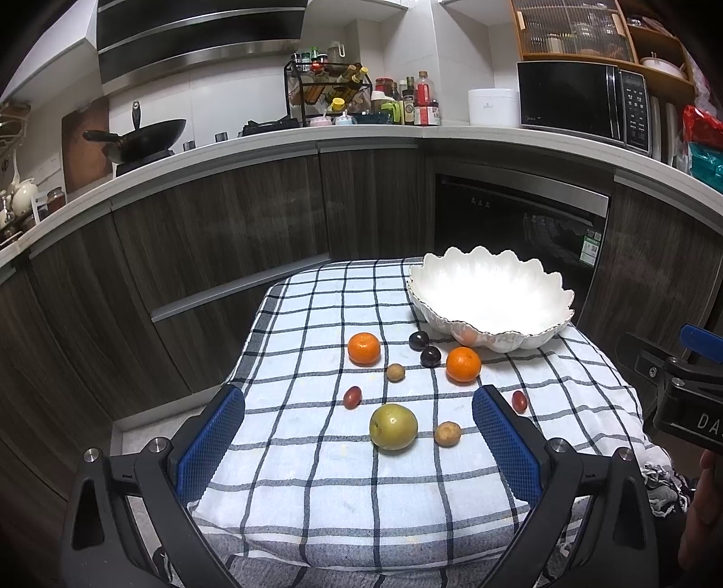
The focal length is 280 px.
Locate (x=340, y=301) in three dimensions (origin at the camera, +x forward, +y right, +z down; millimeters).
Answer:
(512, -30, -11)

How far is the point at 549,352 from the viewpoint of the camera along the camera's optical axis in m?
0.337

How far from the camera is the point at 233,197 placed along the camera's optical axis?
62.9cm

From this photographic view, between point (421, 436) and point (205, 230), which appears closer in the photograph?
point (421, 436)

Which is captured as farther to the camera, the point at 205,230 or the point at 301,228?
the point at 301,228

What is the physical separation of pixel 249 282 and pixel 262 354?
0.426 meters

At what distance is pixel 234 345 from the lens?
2.676ft

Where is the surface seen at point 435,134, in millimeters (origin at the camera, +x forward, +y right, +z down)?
(735, 252, -553)

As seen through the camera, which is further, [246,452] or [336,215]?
[336,215]

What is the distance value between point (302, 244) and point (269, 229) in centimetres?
11.5

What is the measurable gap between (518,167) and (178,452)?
31.82 inches

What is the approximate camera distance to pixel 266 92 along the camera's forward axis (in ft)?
3.012

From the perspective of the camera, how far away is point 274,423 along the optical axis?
0.292 metres

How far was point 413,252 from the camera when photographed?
3.344 ft

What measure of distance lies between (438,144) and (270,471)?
0.961 m

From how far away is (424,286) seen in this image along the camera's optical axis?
0.475 m

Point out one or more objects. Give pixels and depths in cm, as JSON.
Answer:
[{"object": "checked cloth", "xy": [316, 489], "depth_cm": 22.3}, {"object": "white bowl", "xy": [491, 300], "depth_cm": 47.2}, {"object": "bigger green-yellow fruit", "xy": [393, 426], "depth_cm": 24.0}]

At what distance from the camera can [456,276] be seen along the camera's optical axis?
516 millimetres
